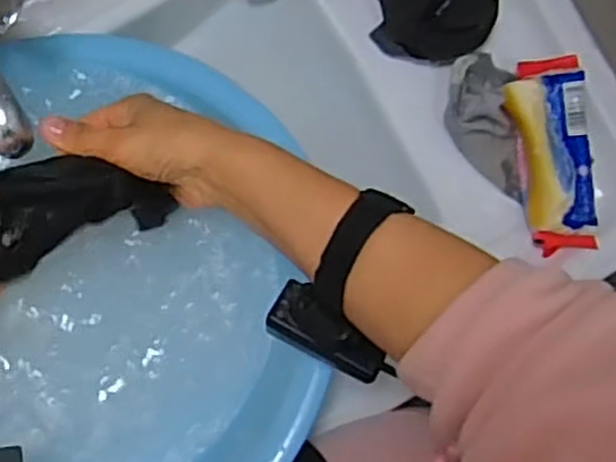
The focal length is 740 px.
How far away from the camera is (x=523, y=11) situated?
0.588 metres

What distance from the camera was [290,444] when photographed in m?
0.459

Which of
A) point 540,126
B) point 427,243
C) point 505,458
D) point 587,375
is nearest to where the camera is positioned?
point 587,375

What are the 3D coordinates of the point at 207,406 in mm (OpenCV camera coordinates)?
(-76, 131, 554)

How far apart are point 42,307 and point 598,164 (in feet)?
1.426

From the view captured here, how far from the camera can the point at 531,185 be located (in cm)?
59.7

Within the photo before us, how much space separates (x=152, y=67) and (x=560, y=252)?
343mm

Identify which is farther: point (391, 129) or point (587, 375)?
point (391, 129)

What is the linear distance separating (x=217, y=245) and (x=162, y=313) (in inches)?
2.57

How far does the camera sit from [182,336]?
0.551 metres

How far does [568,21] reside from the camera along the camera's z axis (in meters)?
0.580

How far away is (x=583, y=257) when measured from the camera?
59.5 centimetres

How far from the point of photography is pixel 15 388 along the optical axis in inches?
20.50

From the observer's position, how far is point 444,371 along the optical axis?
348 mm

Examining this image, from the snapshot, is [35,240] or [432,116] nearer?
[35,240]

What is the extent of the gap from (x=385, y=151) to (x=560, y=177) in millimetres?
134

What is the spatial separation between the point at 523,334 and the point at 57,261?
335mm

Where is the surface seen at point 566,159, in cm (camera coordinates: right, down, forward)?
(18.7, -5.3, 56.6)

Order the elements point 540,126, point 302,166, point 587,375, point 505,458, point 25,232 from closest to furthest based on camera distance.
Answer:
point 587,375 < point 505,458 < point 302,166 < point 25,232 < point 540,126

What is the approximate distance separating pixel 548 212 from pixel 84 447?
0.387 meters

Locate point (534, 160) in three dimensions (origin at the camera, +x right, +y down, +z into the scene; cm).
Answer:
(17.1, -5.4, 58.6)

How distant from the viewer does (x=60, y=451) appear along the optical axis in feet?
1.729

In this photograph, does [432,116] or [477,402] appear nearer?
[477,402]
